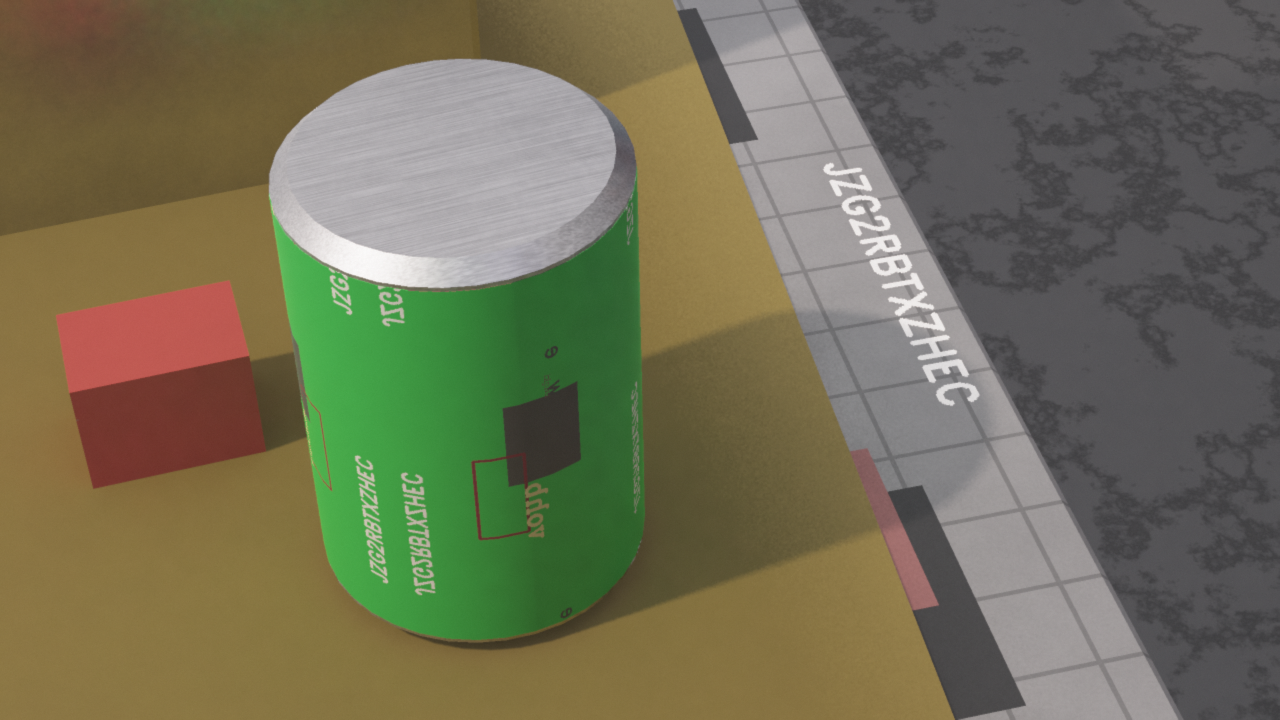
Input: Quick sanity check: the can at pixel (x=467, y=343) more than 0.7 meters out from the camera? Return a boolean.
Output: false
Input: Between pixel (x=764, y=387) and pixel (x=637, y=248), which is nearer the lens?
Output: pixel (x=637, y=248)
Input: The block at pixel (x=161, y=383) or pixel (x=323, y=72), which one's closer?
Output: the block at pixel (x=161, y=383)
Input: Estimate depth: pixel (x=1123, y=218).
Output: 1.602 meters
